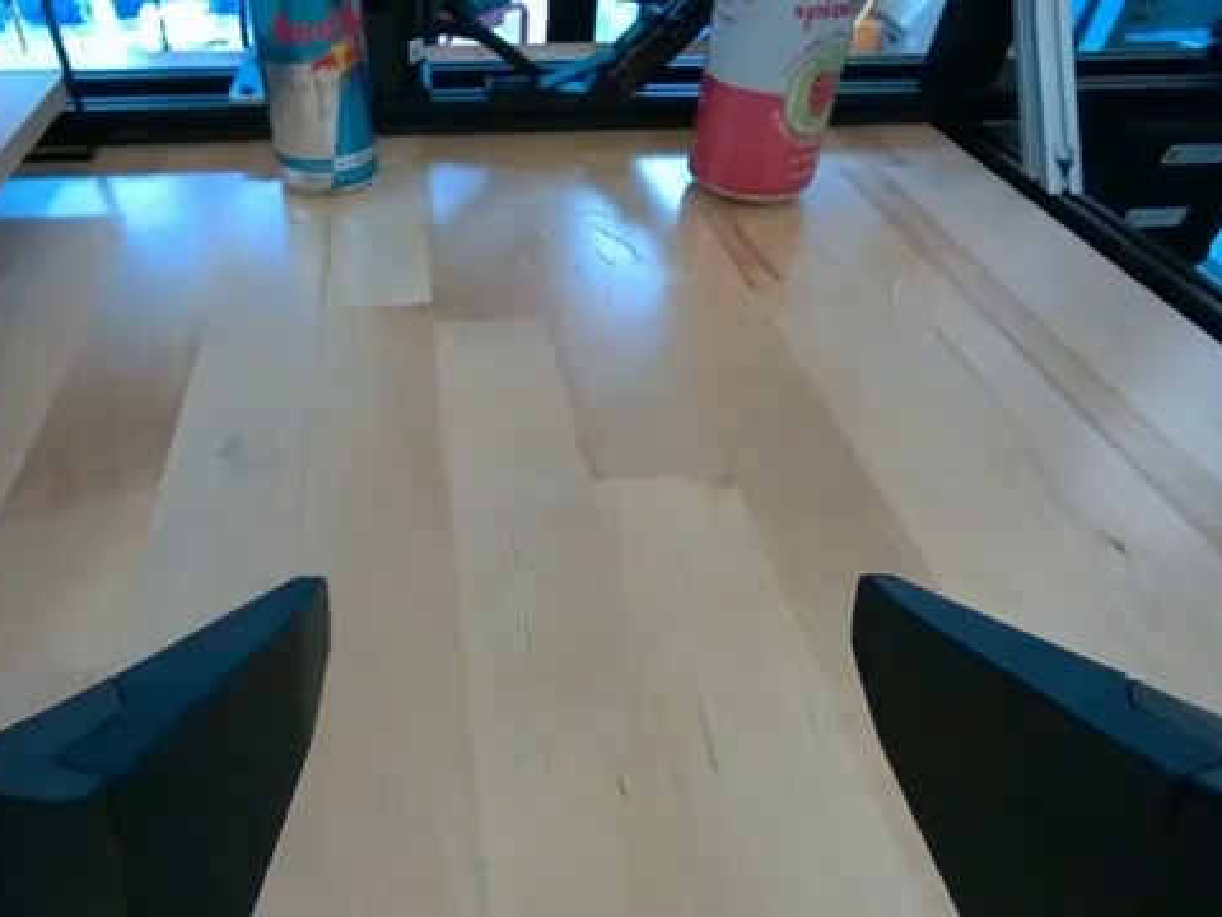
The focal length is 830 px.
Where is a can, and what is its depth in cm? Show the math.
Location: (780, 39)
Edges: (704, 81), (831, 106)
Size in the image = √((831 − 704)² + (106 − 81)²) = 129 px
Physical size ≈ 6.2 cm
Distance = focal length × physical size ÷ size in the image = 830 × 6.2 ÷ 129 = 39.9 cm
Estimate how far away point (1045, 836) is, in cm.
7.2
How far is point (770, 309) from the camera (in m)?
0.352
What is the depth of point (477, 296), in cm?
35.4
